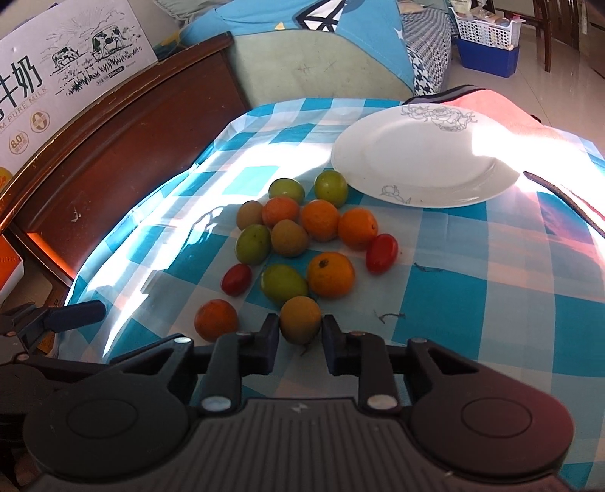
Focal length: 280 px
the surface at (283,155) distance from viewpoint (cm): 33.9
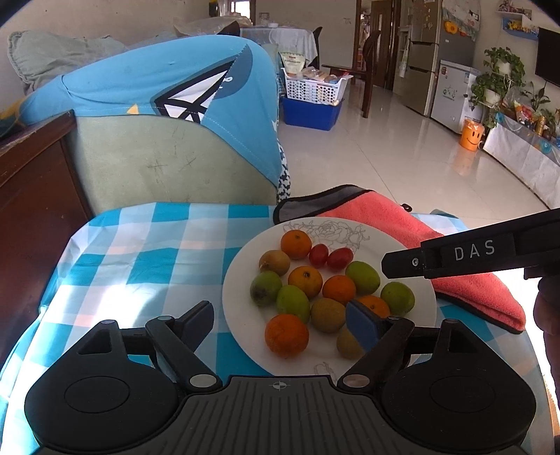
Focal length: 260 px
the surface at (333,260) distance from viewpoint (cm): 25.6
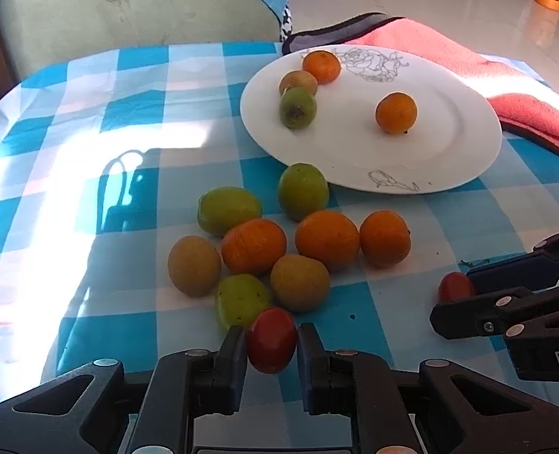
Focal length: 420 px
the surface at (481,264) distance from viewpoint (cm): 22.4
